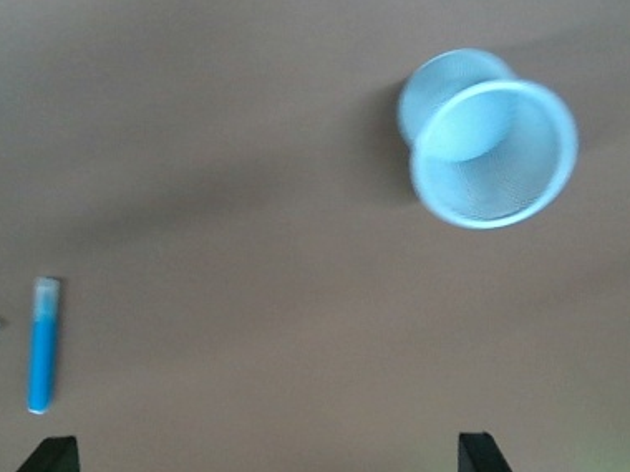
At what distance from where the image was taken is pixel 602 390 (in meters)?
0.578

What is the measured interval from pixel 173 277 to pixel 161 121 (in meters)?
0.129

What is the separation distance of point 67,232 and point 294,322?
191 mm

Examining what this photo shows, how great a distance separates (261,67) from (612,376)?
409mm

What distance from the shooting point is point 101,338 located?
0.534 metres

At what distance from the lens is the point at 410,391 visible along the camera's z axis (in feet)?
1.879

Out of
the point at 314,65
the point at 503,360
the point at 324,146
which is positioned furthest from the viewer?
the point at 503,360

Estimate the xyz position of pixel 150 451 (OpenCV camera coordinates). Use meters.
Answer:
(-0.153, 0.199, 0.599)

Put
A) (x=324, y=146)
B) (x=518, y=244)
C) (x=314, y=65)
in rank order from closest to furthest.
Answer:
1. (x=314, y=65)
2. (x=324, y=146)
3. (x=518, y=244)

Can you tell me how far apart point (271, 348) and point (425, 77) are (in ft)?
0.854

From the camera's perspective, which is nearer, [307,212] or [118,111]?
[118,111]

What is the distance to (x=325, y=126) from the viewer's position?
44.9 centimetres

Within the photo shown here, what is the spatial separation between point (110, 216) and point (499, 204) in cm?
28.0

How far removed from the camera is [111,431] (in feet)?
1.921

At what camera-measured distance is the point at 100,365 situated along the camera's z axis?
548 mm

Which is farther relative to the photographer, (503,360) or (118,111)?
(503,360)

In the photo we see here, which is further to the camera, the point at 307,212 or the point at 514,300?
the point at 514,300

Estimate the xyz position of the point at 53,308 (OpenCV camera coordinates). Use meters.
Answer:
(-0.208, 0.058, 0.512)

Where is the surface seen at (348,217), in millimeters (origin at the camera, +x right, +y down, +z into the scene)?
(26, -14, 485)

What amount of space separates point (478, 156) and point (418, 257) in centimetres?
9.5

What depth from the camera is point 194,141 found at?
45.1 centimetres

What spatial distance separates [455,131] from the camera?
44.3 centimetres

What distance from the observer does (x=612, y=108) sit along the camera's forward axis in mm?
449
